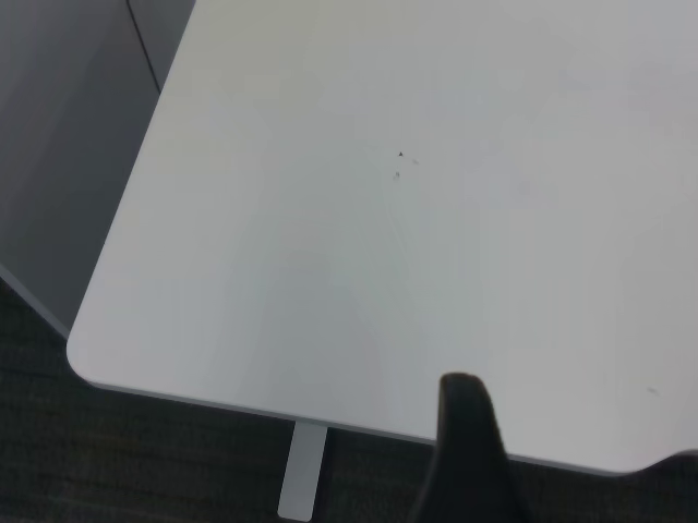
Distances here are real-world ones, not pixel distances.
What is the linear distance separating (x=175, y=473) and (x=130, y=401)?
0.17 m

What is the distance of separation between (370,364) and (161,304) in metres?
0.16

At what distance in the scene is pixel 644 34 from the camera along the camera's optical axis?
627mm

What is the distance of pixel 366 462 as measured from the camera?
1246 millimetres

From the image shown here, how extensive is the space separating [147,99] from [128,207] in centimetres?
62.1

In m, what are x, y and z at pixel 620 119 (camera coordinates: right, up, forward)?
(0.228, 0.131, 0.584)

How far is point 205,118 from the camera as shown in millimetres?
583

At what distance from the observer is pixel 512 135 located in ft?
1.89

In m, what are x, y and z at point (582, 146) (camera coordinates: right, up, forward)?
(0.192, 0.105, 0.572)

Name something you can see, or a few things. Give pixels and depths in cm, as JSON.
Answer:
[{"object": "leg", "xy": [304, 470], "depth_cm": 122.0}]

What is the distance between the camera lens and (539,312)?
50.5 centimetres

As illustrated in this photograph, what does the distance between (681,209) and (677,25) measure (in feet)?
0.67

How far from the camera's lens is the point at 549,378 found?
0.48 metres

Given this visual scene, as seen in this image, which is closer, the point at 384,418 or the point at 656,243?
the point at 384,418

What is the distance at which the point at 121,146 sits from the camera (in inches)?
40.90

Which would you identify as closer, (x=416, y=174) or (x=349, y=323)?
(x=349, y=323)

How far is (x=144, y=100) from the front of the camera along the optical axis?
3.562 feet

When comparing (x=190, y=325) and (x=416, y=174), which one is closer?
(x=190, y=325)
